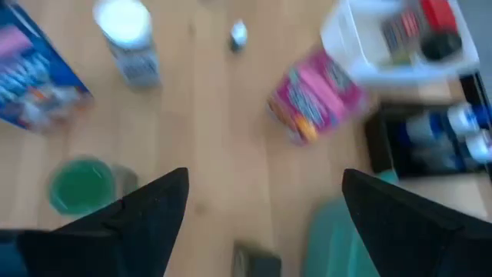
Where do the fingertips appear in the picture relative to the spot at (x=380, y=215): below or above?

above

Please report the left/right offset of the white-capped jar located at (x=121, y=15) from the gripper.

left: 12.2 centimeters

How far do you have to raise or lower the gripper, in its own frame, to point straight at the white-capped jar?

up: 8.0 centimeters

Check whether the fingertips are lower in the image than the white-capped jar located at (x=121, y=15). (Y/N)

Y

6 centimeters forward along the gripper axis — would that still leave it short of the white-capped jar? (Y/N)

Y

